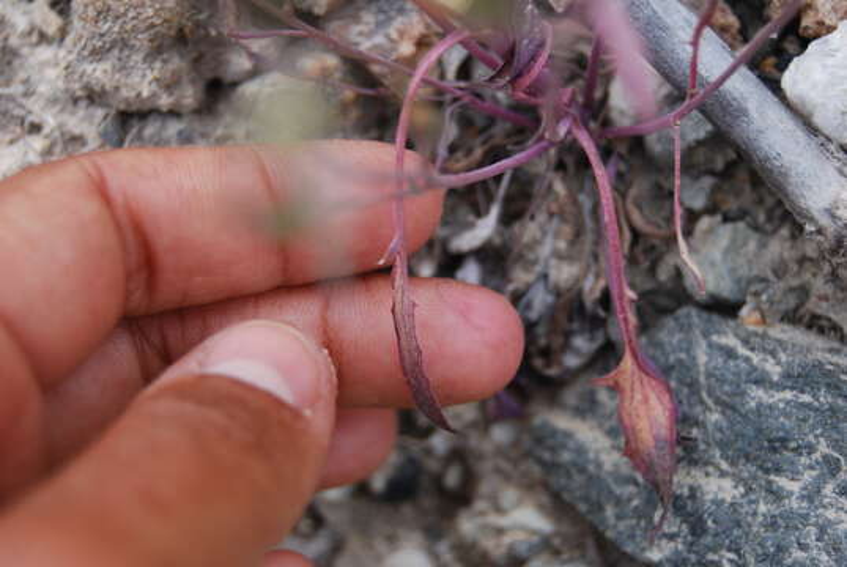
Input: Width of the gray rock at (x=726, y=259) please.
Output: 1.2 cm
Input: What would the dried leaf at (x=647, y=422) measure tip to tip?
Output: 2.4 cm
Input: Need depth of the dried leaf at (x=647, y=422) from the camera.
Output: 16.8 cm
Input: The dried leaf at (x=647, y=422): how wide?
Output: 0.8 cm
Input: Judging from the image, how far is the dried leaf at (x=647, y=422) from the gray rock at (x=726, y=259)?
Output: 3.0 cm
